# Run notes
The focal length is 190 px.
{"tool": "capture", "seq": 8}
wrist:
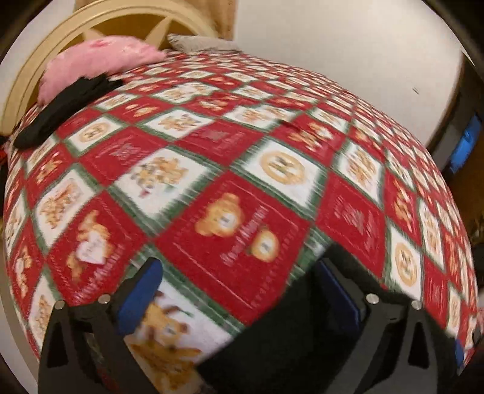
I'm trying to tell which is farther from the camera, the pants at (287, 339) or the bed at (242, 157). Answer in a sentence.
Between the pants at (287, 339) and the bed at (242, 157), the greater distance from the camera belongs to the bed.

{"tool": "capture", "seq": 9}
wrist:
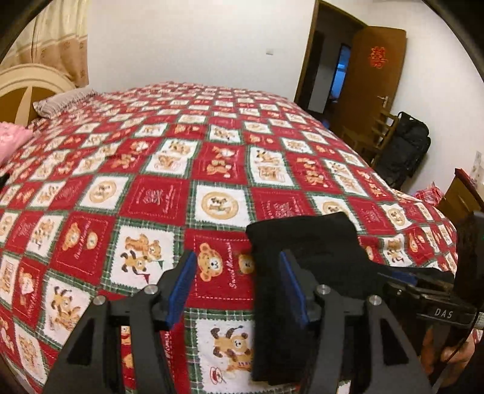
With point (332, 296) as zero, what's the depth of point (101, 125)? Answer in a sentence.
In this image, point (101, 125) is behind point (332, 296) by roughly 15.7 in.

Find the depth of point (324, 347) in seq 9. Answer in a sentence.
The estimated depth of point (324, 347) in seq 9 from the camera is 1.6 in.

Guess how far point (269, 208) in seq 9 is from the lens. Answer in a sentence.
The z-distance from the camera to point (269, 208) in seq 9 is 10.7 in.

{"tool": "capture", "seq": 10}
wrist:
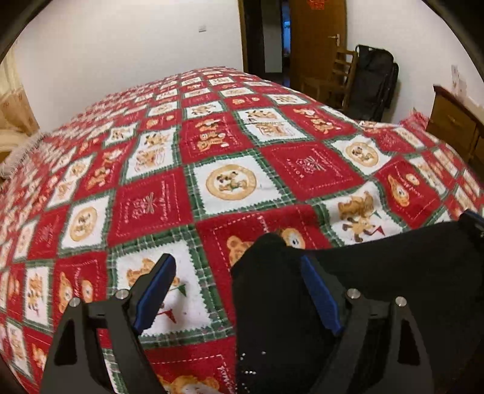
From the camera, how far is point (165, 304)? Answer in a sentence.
The distance from the camera to point (165, 304) comes out to 4.6 in.

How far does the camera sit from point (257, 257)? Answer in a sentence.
From the lens, point (257, 257) is about 5.2 in away.

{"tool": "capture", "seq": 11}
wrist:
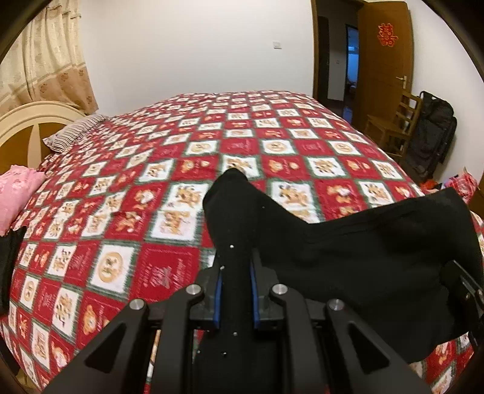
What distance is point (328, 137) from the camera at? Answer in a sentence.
From where the picture was taken, point (328, 137) is about 19.1 in away.

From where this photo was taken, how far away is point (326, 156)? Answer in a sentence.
In this image, the depth of point (326, 156) is roughly 15.8 in.

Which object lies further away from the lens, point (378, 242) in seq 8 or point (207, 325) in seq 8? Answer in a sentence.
Of point (378, 242) in seq 8 and point (207, 325) in seq 8, the camera is farther from point (378, 242) in seq 8.

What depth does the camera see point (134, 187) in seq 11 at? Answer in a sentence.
Relative to the camera, point (134, 187) in seq 11 sits at a depth of 14.6 in.

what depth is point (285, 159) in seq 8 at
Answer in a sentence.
The distance between the lens and point (285, 159) in seq 8 is 8.2 in.

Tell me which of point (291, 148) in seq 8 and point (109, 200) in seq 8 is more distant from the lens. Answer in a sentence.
Comparing point (109, 200) in seq 8 and point (291, 148) in seq 8, the more distant object is point (291, 148) in seq 8.

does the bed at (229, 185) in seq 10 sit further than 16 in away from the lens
no

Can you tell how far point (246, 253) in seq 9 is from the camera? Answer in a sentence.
The camera depth at point (246, 253) in seq 9 is 8.3 in.

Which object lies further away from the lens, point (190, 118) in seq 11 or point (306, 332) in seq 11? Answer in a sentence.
Looking at point (190, 118) in seq 11 and point (306, 332) in seq 11, the one further back is point (190, 118) in seq 11.

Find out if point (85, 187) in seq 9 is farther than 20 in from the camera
no

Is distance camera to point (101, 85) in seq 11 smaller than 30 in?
no

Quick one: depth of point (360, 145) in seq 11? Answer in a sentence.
Along the camera's viewing axis, point (360, 145) in seq 11 is 17.8 in out.

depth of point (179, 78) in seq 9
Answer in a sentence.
From the look of it, point (179, 78) in seq 9 is 65.8 in from the camera.

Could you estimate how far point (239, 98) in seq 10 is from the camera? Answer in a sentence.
Point (239, 98) in seq 10 lies at roughly 15.1 in from the camera.

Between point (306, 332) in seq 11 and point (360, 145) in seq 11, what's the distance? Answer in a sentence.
The 3D distance between point (306, 332) in seq 11 and point (360, 145) in seq 11 comes to 23.0 in.

